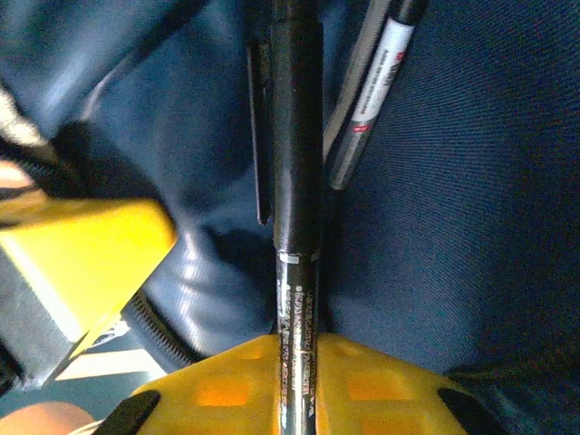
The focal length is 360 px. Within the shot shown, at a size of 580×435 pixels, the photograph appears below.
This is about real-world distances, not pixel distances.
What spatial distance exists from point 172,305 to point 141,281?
22 mm

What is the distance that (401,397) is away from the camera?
66mm

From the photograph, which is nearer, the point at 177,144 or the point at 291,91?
the point at 291,91

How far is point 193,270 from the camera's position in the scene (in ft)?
0.379

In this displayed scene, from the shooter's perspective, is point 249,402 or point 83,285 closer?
point 249,402

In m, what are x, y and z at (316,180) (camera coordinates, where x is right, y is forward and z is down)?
(0.005, 0.069, -0.008)

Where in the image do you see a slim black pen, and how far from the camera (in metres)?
(297, 135), 0.066 metres

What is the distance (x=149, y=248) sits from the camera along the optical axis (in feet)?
0.344

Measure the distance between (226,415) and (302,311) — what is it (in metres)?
0.025

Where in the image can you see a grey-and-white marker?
[367, 100]

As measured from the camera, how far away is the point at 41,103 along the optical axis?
3.52 inches

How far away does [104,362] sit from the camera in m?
0.644

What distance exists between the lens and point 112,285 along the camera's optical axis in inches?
3.96

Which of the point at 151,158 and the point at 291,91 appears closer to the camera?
the point at 291,91

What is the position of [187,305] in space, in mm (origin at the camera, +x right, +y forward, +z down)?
(-35, 121, 29)

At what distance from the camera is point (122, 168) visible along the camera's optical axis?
10.3 centimetres

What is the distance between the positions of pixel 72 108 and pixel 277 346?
0.266 ft

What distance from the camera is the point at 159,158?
10.1 centimetres

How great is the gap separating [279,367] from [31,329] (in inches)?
2.97
